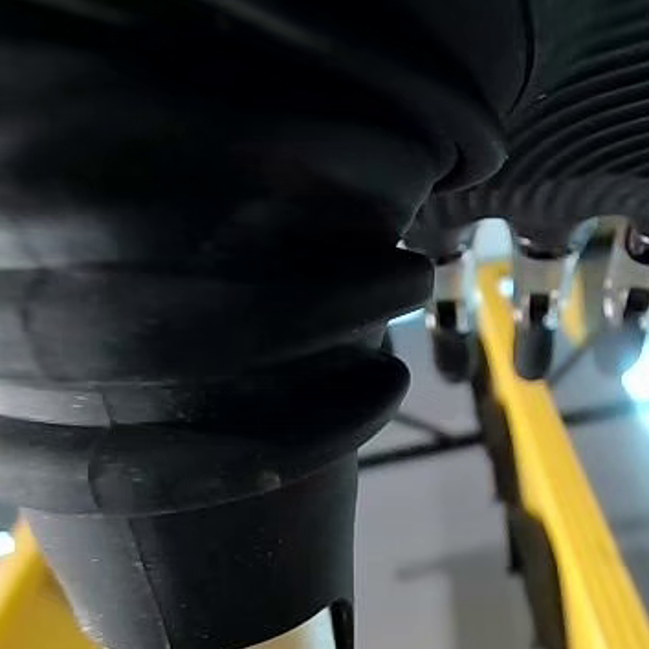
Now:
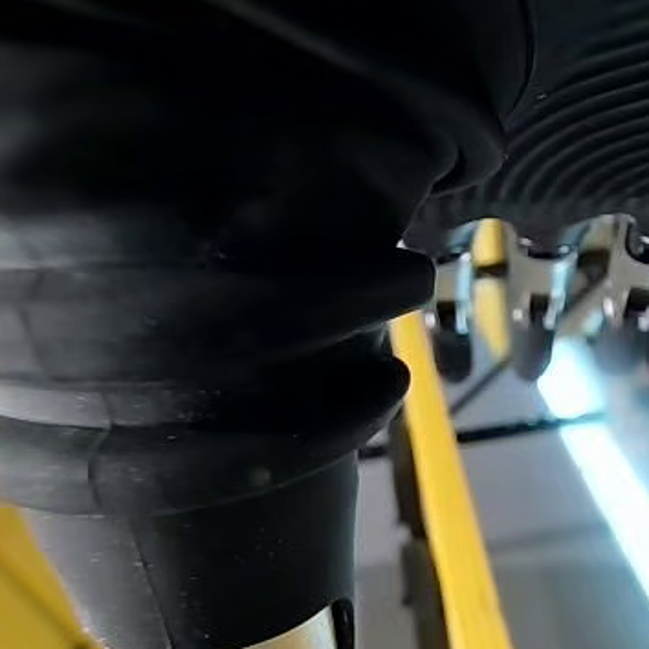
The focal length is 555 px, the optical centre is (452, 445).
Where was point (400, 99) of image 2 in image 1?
on the gripper
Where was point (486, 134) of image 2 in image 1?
on the gripper
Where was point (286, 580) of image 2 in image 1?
on the gripper
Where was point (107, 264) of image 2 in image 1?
on the gripper
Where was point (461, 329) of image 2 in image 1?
on the gripper
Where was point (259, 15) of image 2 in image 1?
on the gripper
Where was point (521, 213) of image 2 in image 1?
on the gripper
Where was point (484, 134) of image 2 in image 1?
on the gripper
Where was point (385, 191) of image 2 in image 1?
on the gripper
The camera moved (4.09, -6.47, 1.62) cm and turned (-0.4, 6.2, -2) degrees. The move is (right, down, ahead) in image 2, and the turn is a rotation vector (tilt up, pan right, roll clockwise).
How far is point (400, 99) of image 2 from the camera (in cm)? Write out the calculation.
Same point in image 1: it moves with the camera, so can't triangulate
Depth ≈ 5.2 cm
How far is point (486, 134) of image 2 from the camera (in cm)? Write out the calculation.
Same point in image 1: it moves with the camera, so can't triangulate
Depth ≈ 6.1 cm
